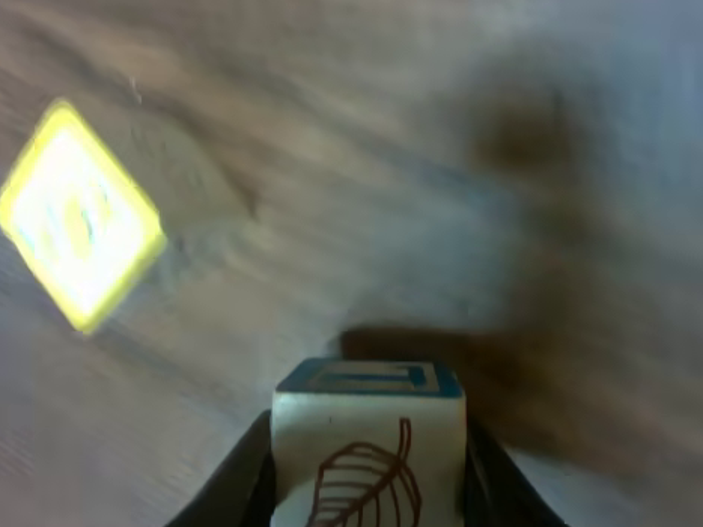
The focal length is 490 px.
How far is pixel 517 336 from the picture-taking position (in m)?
0.095

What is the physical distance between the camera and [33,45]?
124mm

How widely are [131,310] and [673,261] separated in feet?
0.401

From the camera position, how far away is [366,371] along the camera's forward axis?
0.092 m

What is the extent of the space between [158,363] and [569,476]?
0.100m

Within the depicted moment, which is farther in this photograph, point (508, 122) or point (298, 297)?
point (298, 297)

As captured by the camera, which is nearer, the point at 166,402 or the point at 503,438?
the point at 503,438

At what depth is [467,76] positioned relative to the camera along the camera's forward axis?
0.090 m

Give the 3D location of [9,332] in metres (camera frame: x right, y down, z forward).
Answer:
(-0.099, 0.020, 0.144)

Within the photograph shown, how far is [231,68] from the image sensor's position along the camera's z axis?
0.106m

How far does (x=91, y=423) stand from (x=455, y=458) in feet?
0.368

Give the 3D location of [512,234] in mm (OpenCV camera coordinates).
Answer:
(31, -6, 92)

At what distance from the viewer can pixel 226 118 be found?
0.109m

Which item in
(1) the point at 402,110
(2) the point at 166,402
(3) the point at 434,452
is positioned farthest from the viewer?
(2) the point at 166,402

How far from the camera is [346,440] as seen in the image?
0.074 meters

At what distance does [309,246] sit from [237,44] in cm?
4.6

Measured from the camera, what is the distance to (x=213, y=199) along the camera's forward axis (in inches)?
4.03

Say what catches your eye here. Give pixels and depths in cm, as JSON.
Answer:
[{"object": "pale block", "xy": [371, 455], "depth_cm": 7.4}, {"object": "yellow-faced block", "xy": [80, 213], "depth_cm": 8.8}]
